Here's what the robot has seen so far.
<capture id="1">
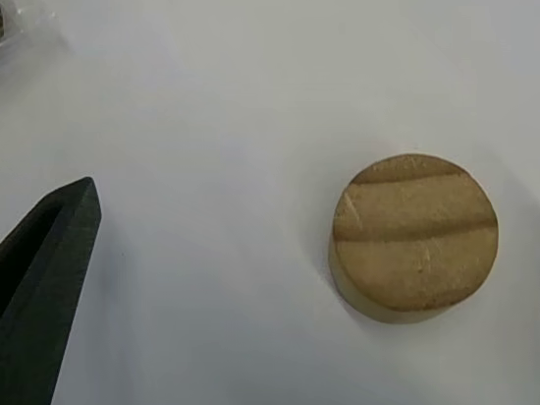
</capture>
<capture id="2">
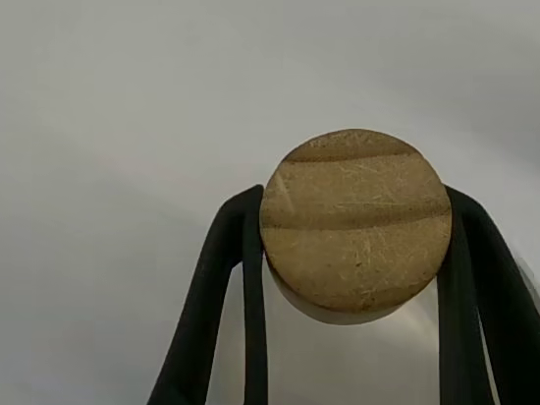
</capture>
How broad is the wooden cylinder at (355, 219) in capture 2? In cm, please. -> I'd put it at 3.6 cm.
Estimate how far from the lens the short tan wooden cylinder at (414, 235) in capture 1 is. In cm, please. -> That's 12.5 cm.
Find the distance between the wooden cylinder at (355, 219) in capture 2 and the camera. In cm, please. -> Close to 12.2 cm.
